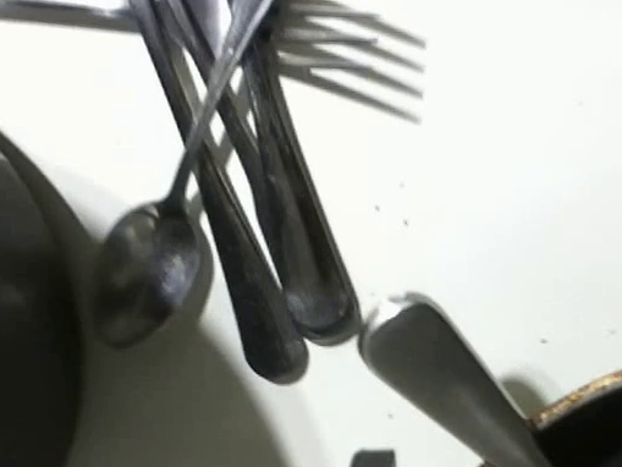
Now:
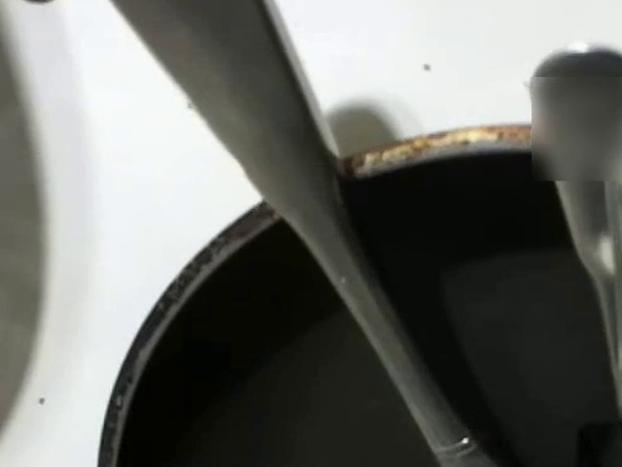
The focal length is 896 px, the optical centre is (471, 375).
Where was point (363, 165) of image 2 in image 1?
[541, 421]
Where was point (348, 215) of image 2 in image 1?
[543, 455]
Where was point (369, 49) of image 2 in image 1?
[504, 342]
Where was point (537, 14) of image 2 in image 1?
[607, 287]
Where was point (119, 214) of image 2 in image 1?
out of view
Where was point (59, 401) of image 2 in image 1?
out of view
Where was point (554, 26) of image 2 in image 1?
[621, 291]
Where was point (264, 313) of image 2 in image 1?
out of view
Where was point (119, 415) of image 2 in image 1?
out of view
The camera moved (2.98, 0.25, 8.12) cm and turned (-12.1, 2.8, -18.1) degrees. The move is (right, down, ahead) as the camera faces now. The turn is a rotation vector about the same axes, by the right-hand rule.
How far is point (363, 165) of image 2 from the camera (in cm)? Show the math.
Same point in image 1: (541, 421)
Lens distortion: small
With the camera's turn undone = (541, 421) rotated by (12.1, -2.8, 18.1) degrees = (510, 247)
Disparity in x = 510 - 363 = 147 px
Pixels from centre = 510 - 471 = 39 px
Depth = (focal length * move right - pixels from centre * move ahead) / disparity = (896 * 2.98 - 39 * 8.12) / 147 = (2670.08 - 316.68) / 147 = 2353.4 / 147 = 16.0 cm
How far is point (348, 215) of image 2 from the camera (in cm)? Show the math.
Same point in image 1: (543, 455)
Lens distortion: small
With the camera's turn undone = (543, 455) rotated by (12.1, -2.8, 18.1) degrees = (501, 280)
Disparity in x = 501 - 348 = 153 px
Pixels from centre = 501 - 471 = 30 px
Depth = (focal length * move right - pixels from centre * move ahead) / disparity = (896 * 2.98 - 30 * 8.12) / 153 = (2670.08 - 243.6) / 153 = 2426.48 / 153 = 15.9 cm
